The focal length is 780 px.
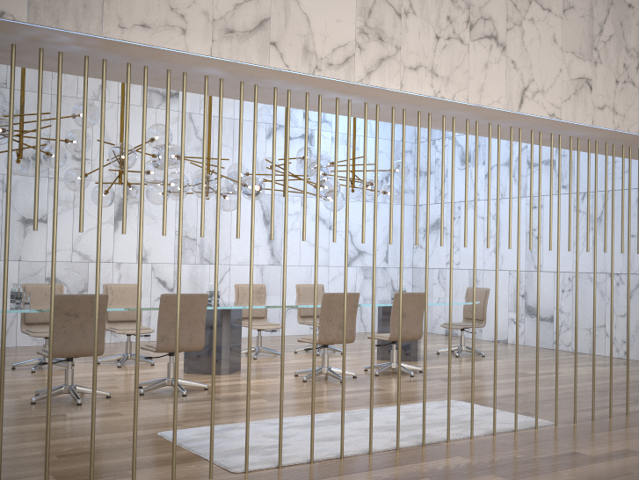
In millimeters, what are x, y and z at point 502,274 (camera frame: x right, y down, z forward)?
(3178, 604, 13412)

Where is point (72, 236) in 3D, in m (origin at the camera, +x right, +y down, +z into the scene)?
(-3.74, -0.06, 12.02)

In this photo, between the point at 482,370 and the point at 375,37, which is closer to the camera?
the point at 375,37

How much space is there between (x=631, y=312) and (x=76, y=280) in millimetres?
8296

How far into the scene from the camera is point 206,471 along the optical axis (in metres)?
4.94

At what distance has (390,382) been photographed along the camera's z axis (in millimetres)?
8671

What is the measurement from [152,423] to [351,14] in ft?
11.7

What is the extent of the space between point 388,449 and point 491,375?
13.5 ft

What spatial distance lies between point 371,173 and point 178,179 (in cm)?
690

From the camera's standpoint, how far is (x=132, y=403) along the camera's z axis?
7202 mm

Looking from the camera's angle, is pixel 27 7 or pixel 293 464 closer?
pixel 27 7

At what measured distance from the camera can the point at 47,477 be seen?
4.27 metres

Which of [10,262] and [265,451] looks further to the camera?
[10,262]

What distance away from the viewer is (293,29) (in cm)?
481

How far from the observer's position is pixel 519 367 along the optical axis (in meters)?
10.1

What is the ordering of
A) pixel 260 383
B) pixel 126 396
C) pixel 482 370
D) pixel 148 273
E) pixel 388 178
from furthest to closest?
pixel 388 178 > pixel 148 273 > pixel 482 370 > pixel 260 383 > pixel 126 396

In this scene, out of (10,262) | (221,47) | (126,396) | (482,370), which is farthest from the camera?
(10,262)

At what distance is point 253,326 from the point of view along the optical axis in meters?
10.6

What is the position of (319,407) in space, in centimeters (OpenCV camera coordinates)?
(0, 153, 715)

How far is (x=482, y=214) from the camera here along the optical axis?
547 inches

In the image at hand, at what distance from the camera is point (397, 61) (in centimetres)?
524

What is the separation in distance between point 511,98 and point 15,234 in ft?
27.1

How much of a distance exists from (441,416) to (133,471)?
3.04 m
